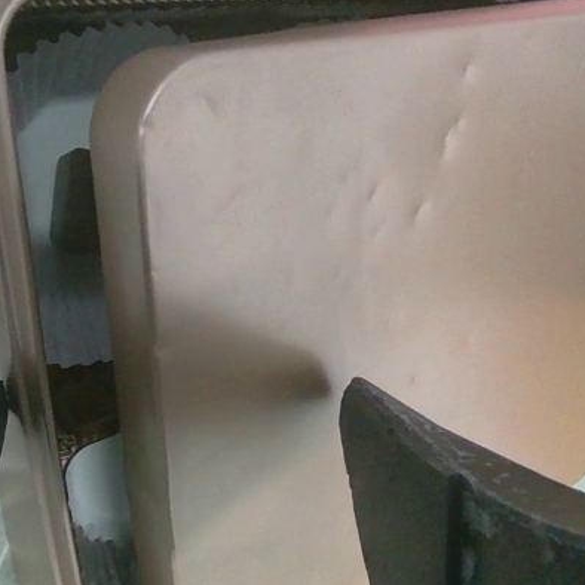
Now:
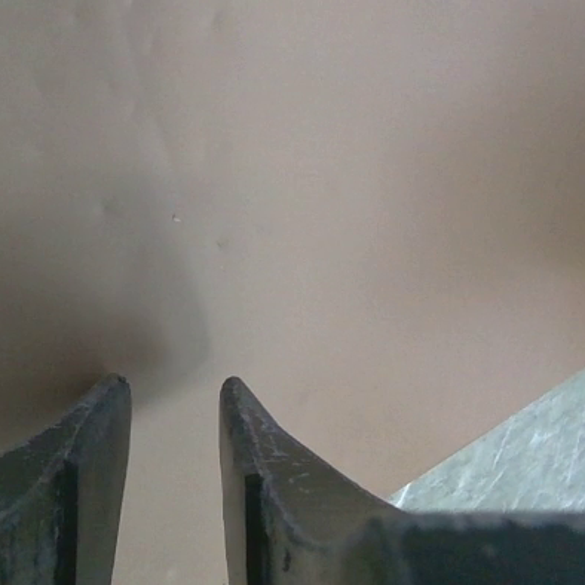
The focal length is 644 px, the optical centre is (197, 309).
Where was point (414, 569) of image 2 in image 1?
on the gripper
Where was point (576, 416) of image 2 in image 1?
hidden
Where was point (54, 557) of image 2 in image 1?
on the gripper
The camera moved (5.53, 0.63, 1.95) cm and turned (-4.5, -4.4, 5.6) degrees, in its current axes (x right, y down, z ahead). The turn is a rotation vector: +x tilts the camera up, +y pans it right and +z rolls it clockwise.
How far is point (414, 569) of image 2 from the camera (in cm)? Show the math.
Match in image 1: it moves with the camera, so can't triangulate
Depth by eye ≈ 3.3 cm
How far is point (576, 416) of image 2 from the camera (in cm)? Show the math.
Match in image 1: hidden, so can't triangulate
Depth by eye ≈ 42.8 cm
